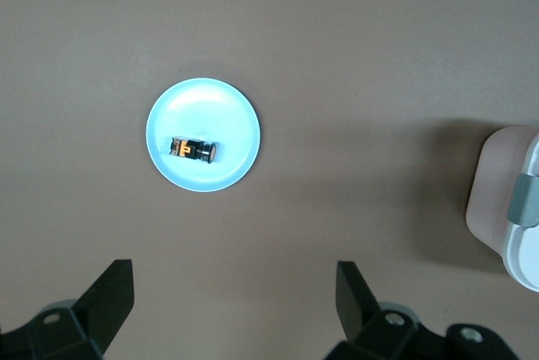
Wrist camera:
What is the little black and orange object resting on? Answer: A light blue round plate
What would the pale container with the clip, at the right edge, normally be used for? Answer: It is normally used for storing things with the lid held shut.
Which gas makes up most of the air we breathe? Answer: Nitrogen
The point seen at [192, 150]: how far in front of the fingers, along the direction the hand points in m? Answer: 0.383 metres.
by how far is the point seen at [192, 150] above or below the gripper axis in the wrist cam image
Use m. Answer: 0.027 metres up.
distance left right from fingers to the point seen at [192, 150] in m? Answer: 0.091 metres to the left.
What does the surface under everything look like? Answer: It is a plain, smooth, greyish surface.
